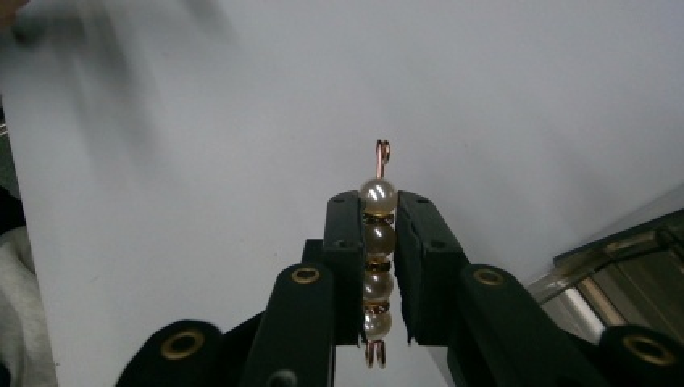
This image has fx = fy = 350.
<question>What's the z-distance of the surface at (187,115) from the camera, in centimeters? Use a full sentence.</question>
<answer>The camera sees the surface at (187,115) at a depth of 23.8 cm.</answer>
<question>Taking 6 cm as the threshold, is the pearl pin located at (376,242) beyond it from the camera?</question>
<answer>yes</answer>
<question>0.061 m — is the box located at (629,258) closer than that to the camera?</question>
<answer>no</answer>
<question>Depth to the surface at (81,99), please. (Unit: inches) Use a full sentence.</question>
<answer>The camera sees the surface at (81,99) at a depth of 10.0 in.</answer>
